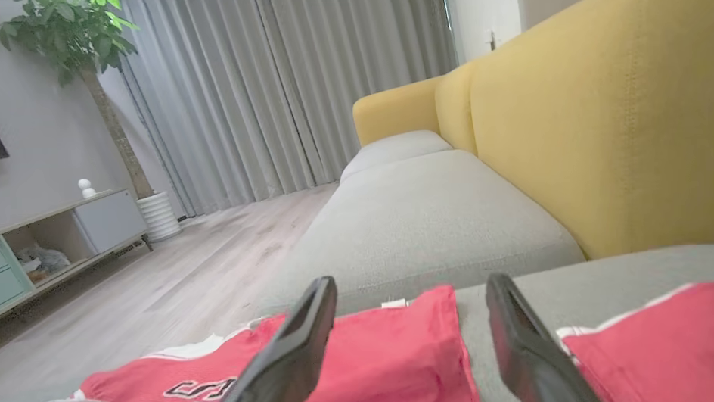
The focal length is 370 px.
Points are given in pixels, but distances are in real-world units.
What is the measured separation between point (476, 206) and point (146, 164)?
3673mm

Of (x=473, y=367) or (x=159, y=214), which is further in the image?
(x=159, y=214)

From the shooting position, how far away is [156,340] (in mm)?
1404

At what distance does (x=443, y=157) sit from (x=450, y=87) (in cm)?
67.6

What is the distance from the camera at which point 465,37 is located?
2760mm

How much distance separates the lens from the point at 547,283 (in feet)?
1.217

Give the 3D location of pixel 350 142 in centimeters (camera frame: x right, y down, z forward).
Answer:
(-4.9, -54.2, 369.2)

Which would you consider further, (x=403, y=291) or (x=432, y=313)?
(x=403, y=291)

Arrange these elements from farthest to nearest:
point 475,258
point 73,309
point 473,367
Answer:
point 73,309, point 475,258, point 473,367

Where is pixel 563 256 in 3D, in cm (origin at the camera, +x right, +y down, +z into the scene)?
(31.7, 8.2, 53.4)

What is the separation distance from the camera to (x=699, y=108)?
41.6 centimetres

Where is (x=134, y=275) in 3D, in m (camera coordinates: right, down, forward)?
(-1.351, 0.464, 2.403)

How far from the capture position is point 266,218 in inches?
117.74

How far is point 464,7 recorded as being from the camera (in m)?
2.625

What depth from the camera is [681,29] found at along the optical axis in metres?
0.410

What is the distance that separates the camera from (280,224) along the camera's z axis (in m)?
2.651

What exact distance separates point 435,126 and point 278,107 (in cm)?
164.4

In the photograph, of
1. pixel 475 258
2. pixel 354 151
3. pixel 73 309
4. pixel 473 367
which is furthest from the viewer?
pixel 354 151

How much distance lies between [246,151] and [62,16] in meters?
1.537

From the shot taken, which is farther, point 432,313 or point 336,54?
point 336,54

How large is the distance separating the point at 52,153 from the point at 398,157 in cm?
250.8

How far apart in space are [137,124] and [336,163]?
6.009ft

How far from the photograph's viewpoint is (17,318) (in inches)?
88.32
